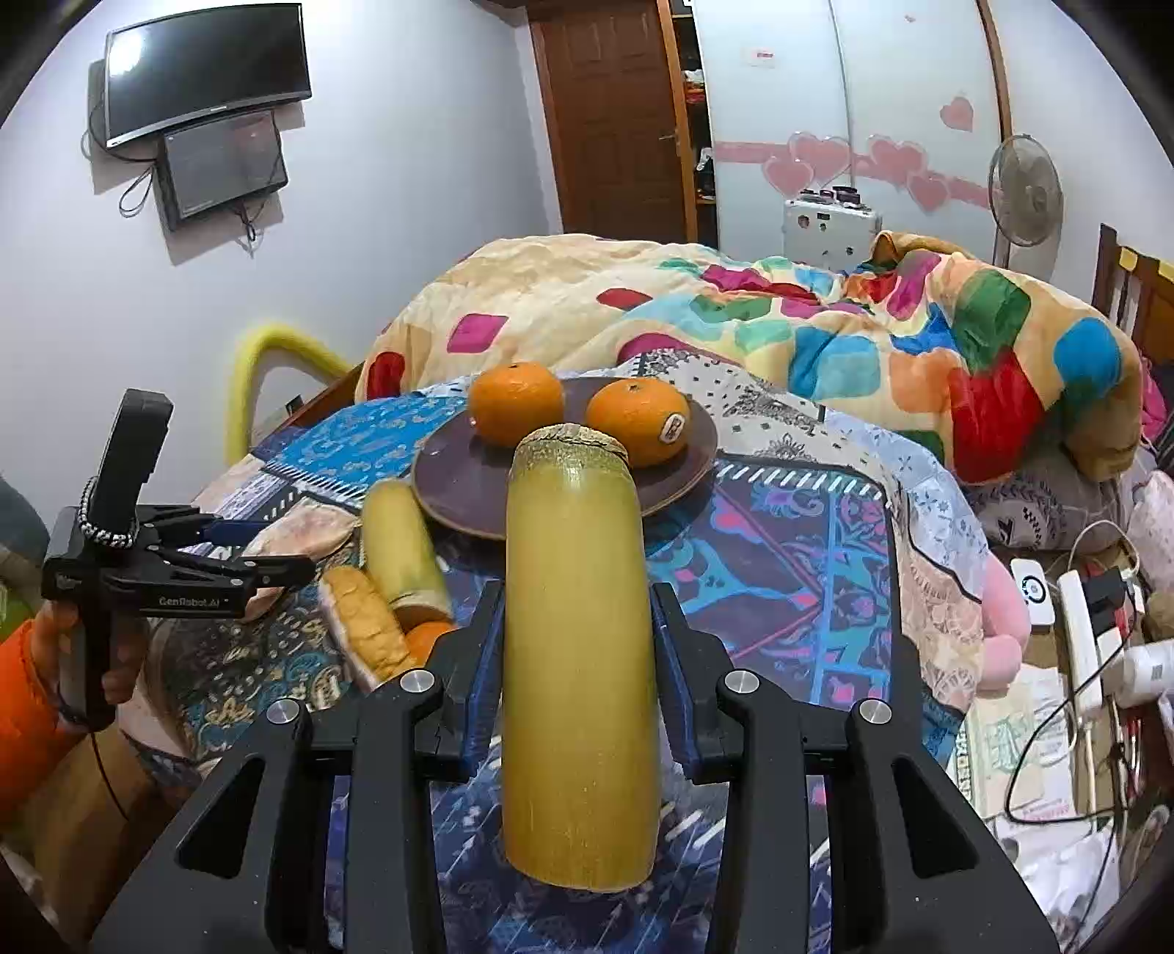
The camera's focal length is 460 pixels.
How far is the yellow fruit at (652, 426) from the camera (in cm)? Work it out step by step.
True span ≈ 5.7 cm
Edge pixels: (607, 385), (679, 451)
Span in the image = √((679 − 607)² + (451 − 385)²) = 98 px
Depth = focal length × true span ÷ span in the image = 460 × 5.7 ÷ 98 = 26.8 cm
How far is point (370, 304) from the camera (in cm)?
146.0
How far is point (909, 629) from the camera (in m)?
0.16
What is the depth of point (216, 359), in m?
0.95
